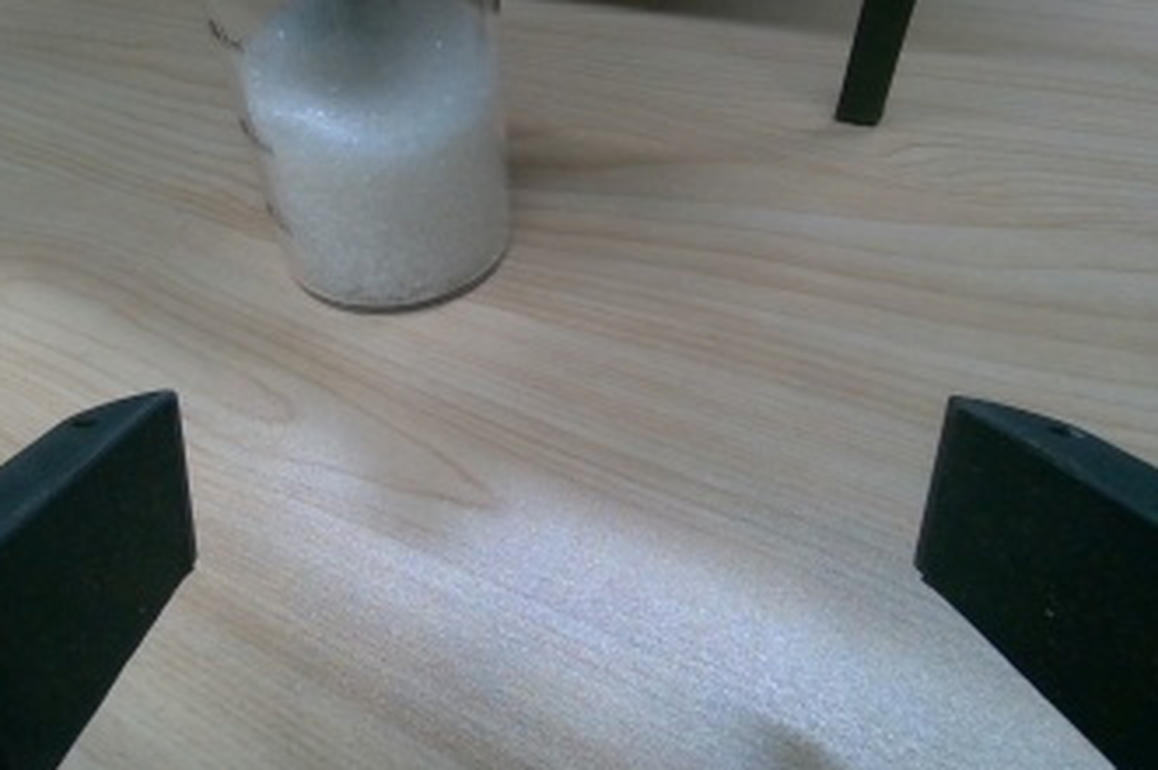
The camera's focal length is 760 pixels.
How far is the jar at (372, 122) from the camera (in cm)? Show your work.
True size ≈ 6.7 cm
Edge pixels: (247, 128), (499, 117)
Size in the image = √((499 − 247)² + (128 − 117)²) = 252 px
Distance = focal length × true size / size in the image = 760 × 6.7 / 252 = 20.2 cm
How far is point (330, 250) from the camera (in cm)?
21.7
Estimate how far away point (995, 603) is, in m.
0.08
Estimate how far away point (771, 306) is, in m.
0.22
